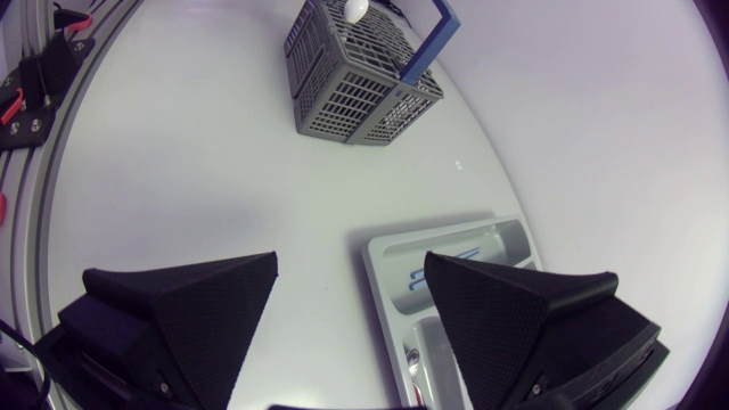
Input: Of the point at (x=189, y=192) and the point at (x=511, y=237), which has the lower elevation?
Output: The point at (x=189, y=192)
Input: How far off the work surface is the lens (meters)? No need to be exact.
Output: 0.22 meters
